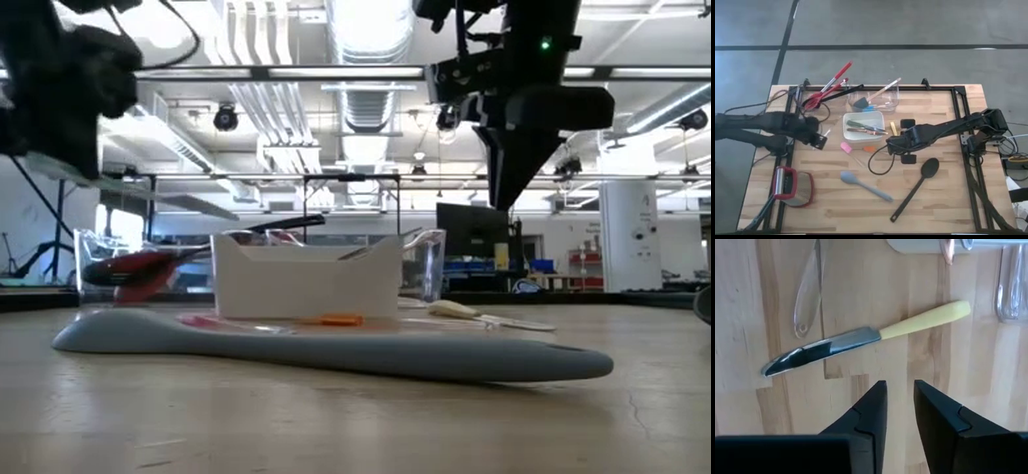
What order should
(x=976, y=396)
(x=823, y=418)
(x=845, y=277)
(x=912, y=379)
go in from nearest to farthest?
(x=845, y=277) < (x=823, y=418) < (x=912, y=379) < (x=976, y=396)

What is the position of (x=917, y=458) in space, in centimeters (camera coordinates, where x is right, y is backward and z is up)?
(5.8, -26.3, -12.8)

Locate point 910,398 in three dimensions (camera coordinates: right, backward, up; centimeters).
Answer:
(4.4, -24.0, -4.8)

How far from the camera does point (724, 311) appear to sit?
16.5 cm

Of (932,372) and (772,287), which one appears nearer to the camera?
(772,287)

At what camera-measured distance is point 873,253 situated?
0.192m

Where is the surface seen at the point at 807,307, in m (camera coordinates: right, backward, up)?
(-0.054, -0.184, 0.042)

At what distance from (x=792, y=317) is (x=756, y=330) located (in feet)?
0.094

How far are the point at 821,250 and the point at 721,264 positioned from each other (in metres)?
0.072

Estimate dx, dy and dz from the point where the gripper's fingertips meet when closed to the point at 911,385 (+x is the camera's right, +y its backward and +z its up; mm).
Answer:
(28, -128, -14)

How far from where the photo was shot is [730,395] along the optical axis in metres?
0.178

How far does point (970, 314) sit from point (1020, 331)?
97 millimetres

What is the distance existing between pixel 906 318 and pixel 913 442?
14.9 centimetres

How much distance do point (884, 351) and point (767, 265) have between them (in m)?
0.124

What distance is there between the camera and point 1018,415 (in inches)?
12.49

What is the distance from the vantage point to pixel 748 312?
170 millimetres

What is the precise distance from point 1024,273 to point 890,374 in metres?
0.219

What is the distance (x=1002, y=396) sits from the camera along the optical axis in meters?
0.295

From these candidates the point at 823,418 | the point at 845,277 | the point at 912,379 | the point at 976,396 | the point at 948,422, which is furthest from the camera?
the point at 976,396

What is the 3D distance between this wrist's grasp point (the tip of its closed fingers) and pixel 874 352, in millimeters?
108

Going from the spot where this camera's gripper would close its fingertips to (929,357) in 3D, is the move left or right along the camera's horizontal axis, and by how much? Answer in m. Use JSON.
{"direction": "right", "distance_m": 0.048}

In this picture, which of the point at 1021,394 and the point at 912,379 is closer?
the point at 912,379

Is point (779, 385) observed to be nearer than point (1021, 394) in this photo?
Yes

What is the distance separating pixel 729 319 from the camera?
0.167 metres

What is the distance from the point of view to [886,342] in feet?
0.706

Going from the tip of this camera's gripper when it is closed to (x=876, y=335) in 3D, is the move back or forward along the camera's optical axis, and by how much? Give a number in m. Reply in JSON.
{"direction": "forward", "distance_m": 0.098}

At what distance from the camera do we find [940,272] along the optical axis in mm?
219
